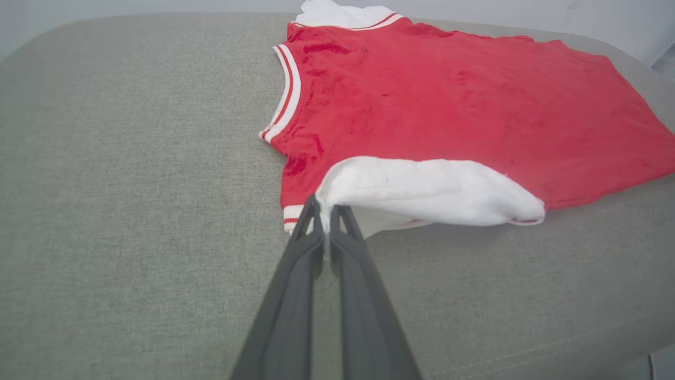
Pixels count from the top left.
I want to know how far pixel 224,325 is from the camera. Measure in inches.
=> 5.8 in.
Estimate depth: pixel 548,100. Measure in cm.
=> 29.0 cm.
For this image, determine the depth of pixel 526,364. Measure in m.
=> 0.154 m.
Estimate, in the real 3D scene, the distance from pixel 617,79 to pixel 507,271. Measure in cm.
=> 40.4 cm.
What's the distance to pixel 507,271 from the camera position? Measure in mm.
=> 184 mm.
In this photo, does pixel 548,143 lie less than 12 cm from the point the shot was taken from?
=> Nope.
